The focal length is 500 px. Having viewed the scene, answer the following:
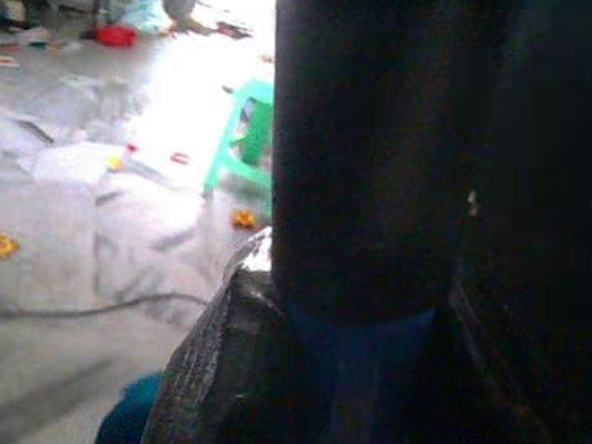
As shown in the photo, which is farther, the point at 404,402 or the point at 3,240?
the point at 3,240

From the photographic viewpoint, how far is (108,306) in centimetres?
111.5

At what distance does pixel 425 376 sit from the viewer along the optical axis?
69 mm

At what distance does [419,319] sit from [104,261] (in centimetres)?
127.4

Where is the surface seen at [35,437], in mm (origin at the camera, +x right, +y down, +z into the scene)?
(-443, 366, 852)

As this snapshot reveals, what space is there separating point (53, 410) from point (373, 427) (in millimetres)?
976

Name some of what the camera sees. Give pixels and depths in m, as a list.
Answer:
- blue handle (360, 412): 0.071 m

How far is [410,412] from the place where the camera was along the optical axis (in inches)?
2.90

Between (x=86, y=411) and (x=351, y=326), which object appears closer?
(x=351, y=326)

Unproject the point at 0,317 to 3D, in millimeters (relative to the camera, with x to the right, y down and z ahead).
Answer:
(-601, 195, 1020)

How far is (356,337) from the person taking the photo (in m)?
0.064

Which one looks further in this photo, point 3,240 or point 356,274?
point 3,240

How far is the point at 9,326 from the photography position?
1005 mm

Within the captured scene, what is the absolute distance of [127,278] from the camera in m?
1.206

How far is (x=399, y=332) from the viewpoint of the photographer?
2.55 inches

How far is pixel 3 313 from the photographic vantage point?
1.030 m

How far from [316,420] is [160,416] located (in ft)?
0.078
